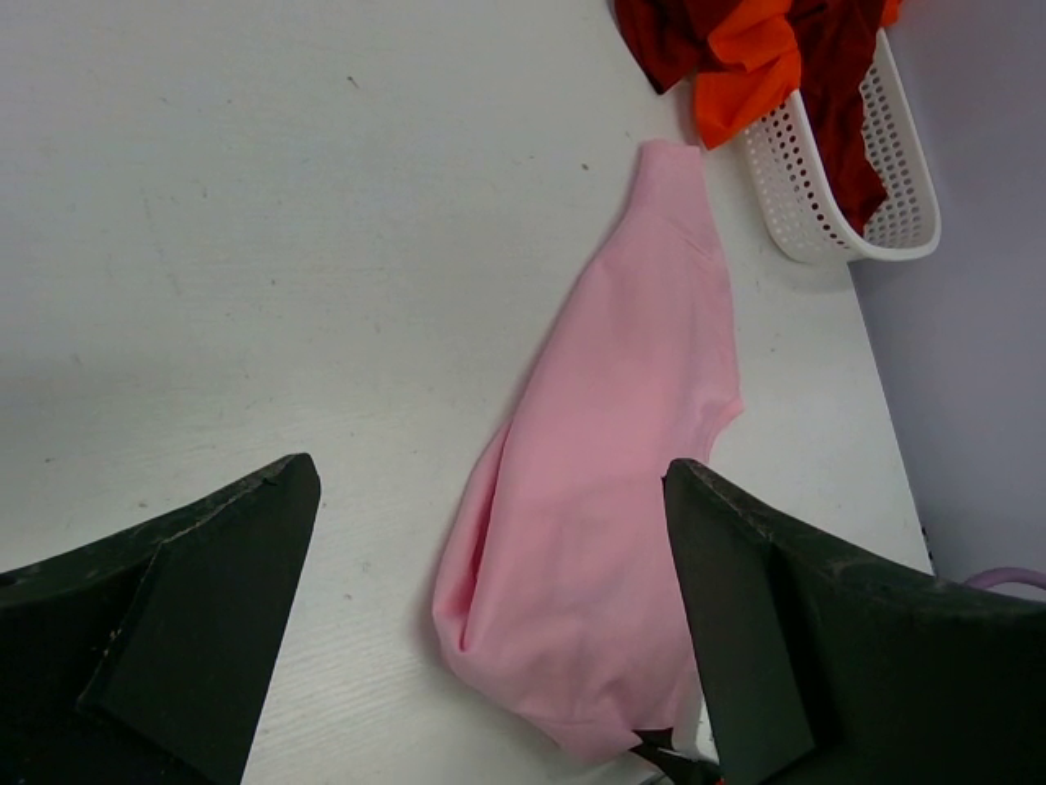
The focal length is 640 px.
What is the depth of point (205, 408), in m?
0.356
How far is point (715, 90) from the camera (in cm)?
61.7
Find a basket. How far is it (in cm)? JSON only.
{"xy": [818, 197], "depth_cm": 60.5}
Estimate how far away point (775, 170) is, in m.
0.645
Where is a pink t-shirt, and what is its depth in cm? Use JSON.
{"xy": [605, 475], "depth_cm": 45.9}
